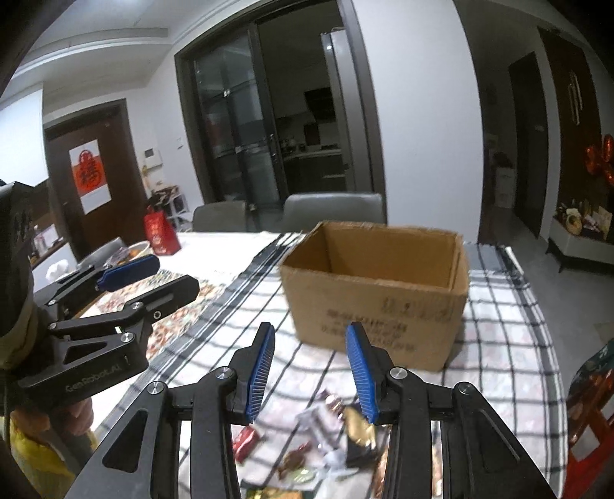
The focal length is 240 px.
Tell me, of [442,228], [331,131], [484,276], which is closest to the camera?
[484,276]

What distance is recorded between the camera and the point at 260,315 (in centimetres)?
45.7

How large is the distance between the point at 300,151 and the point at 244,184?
222.2 centimetres

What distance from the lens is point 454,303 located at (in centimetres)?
20.6

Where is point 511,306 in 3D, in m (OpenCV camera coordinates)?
(0.391, 0.081, 0.331)

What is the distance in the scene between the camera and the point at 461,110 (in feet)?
2.823

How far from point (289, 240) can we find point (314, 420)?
0.571 metres

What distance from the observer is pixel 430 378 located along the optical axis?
27.2 centimetres

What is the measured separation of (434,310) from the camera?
8.74 inches

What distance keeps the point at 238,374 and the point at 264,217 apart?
1.957m

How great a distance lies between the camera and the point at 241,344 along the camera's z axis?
39.4 cm

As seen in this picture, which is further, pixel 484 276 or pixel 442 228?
pixel 442 228

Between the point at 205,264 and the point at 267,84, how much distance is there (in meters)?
1.396

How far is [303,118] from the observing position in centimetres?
335.2

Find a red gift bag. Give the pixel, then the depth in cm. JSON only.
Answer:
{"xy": [161, 230], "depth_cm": 80.3}

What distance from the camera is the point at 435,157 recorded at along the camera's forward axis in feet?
3.543

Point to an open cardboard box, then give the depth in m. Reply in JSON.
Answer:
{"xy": [376, 307], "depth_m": 0.258}

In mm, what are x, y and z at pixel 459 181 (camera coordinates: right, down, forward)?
(837, -466, 1083)

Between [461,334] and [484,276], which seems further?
[484,276]
